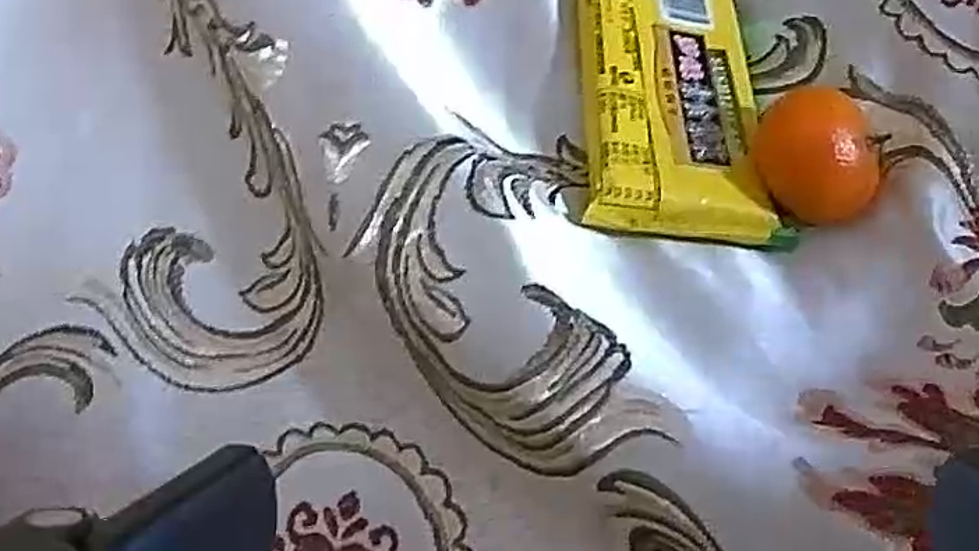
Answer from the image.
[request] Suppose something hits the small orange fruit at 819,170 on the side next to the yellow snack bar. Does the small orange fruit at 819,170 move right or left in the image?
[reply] Right
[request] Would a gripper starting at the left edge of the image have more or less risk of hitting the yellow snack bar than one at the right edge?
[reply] Less
